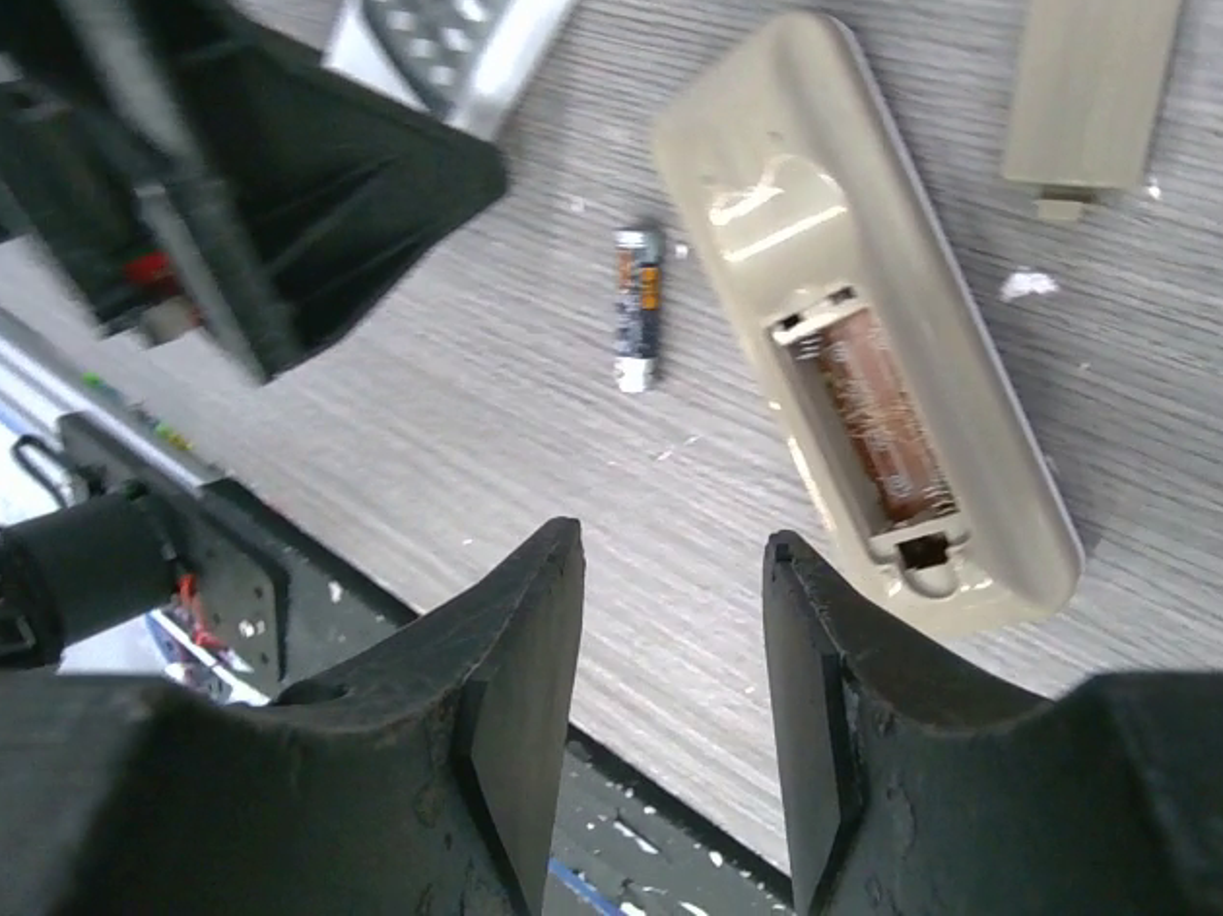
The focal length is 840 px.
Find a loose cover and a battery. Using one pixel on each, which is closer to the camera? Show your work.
Loose cover: at (1091, 82), depth ≈ 14.4 cm
Battery: at (635, 307), depth ≈ 21.4 cm
Depths: 14.4 < 21.4
Answer: loose cover
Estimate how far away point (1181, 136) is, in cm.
14.6
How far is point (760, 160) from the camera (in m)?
0.17
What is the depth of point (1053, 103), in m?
0.15
